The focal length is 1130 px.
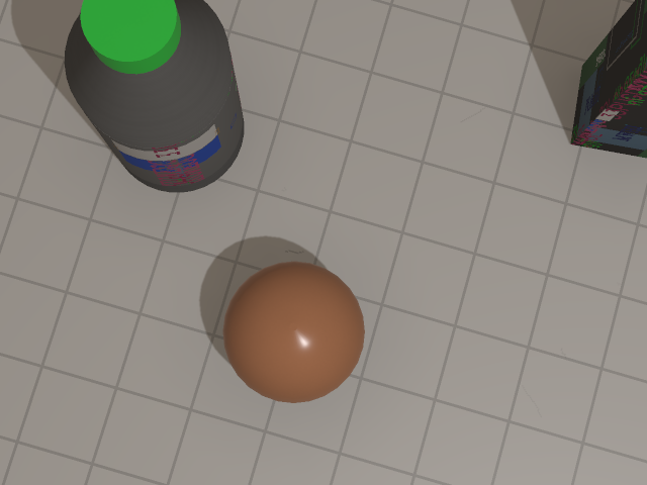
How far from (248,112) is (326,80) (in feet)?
0.122

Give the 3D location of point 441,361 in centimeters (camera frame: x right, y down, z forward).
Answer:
(5.0, 5.1, 48.3)

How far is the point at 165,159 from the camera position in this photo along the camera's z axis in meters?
0.426

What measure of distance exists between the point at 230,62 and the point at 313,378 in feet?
0.405

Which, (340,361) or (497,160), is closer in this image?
(340,361)

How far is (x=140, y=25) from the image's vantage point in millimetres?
355

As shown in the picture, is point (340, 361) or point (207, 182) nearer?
point (340, 361)

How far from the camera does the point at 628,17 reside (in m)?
0.428

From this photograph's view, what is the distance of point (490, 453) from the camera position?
47.8 cm

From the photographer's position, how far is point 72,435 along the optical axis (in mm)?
476

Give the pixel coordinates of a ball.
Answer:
[293, 331]

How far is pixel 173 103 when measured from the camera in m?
0.384

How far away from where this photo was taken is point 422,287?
1.599 feet

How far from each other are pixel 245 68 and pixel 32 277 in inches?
5.08

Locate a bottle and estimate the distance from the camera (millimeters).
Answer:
[158, 88], 377 millimeters

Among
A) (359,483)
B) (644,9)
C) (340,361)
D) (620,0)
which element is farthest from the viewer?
(620,0)

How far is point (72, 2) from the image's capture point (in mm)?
503

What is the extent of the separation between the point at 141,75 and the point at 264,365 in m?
0.124

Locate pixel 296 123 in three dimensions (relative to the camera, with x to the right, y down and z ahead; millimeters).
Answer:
(-12, -52, 497)
